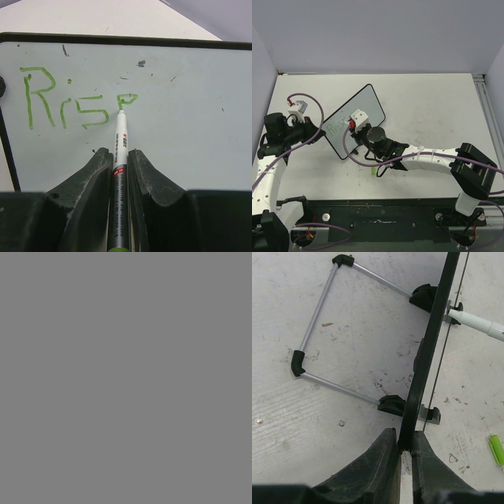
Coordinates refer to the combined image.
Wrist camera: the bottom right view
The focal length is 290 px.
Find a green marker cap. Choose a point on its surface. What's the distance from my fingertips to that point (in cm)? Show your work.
Where the fingertips would meet: at (405, 435), depth ≈ 14.9 cm
Green marker cap: at (496, 449), depth ≈ 38.3 cm
Forward = object depth - fingertip depth = 38.3 - 14.9 = 23.4 cm
Right of the fingertips ≈ 11.4 cm
Down from the fingertips ≈ 4.5 cm
Total distance = sqrt(forward^2 + right^2 + down^2) = sqrt(23.4^2 + 11.4^2 + 4.5^2) = 26.4 cm
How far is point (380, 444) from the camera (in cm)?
11.8
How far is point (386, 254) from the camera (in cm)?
36.4
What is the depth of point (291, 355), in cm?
29.3
